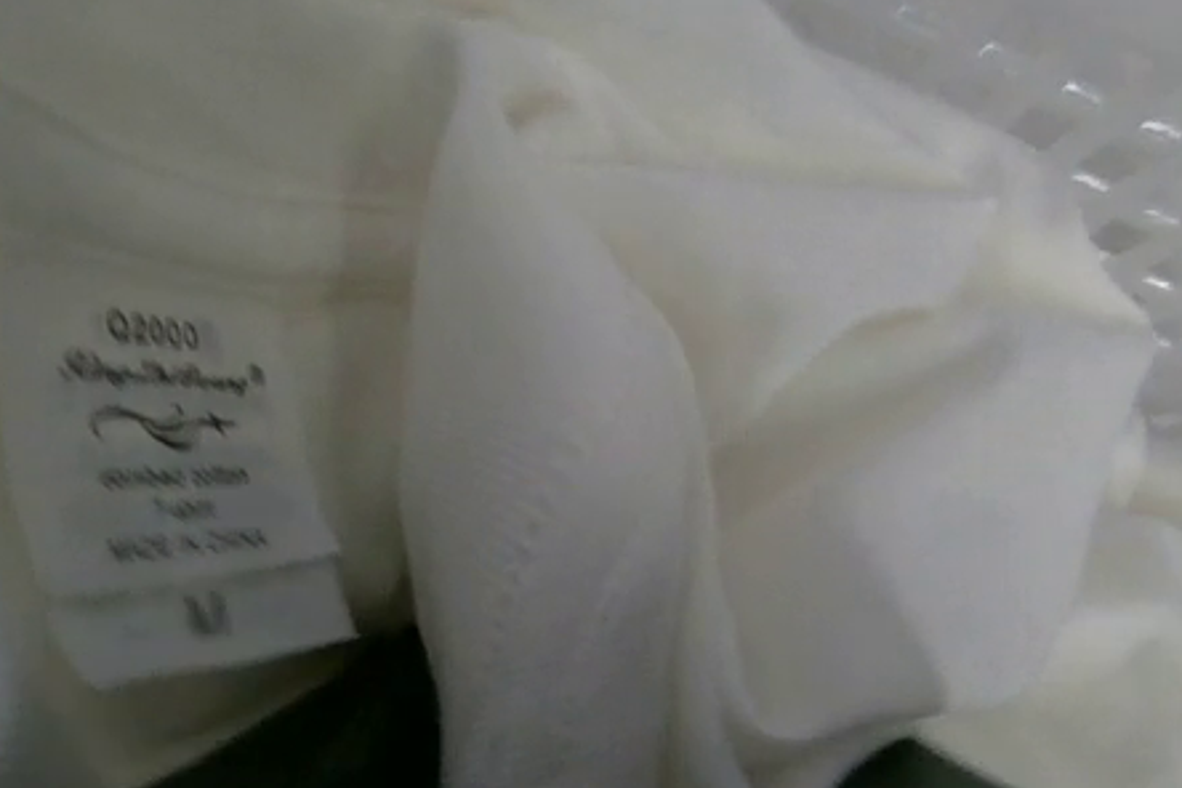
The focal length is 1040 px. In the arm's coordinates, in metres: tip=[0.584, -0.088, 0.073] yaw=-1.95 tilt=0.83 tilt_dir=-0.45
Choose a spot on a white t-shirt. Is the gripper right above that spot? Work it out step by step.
White t-shirt: at (626, 379)
Spot straight below the gripper: (589, 628)
Error right in the picture: about -0.001 m
Error up in the picture: about 0.031 m
Picture right, in the arm's axes = (cos(yaw), sin(yaw)) = (cos(-1.95), sin(-1.95)) = (-0.370, -0.929)
Picture up, in the arm's axes = (-sin(yaw), cos(yaw)) = (0.929, -0.370)
Move = error right * picture right + error up * picture up = -0.001 * (-0.370, -0.929) + 0.031 * (0.929, -0.370) = (0.029, -0.011) m
New position = tip + move = (0.584, -0.088) + (0.029, -0.011) = (0.613, -0.099) m
Distance to move = sqrt(0.029^2 + (-0.011)^2) = 0.031 m
Lined up (within 0.02 m)? 0.031 >= 0.02, so no
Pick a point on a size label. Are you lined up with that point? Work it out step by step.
Size label: at (187, 488)
Spot straight below the gripper: (589, 628)
Error right in the picture: about -0.042 m
Error up in the picture: about 0.021 m
Picture right, in the arm's axes = (cos(yaw), sin(yaw)) = (cos(-1.95), sin(-1.95)) = (-0.370, -0.929)
Picture up, in the arm's axes = (-sin(yaw), cos(yaw)) = (0.929, -0.370)
Move = error right * picture right + error up * picture up = -0.042 * (-0.370, -0.929) + 0.021 * (0.929, -0.370) = (0.035, 0.031) m
New position = tip + move = (0.584, -0.088) + (0.035, 0.031) = (0.619, -0.057) m
Distance to move = sqrt(0.035^2 + 0.031^2) = 0.047 m
Lined up (within 0.02 m)? 0.047 >= 0.02, so no
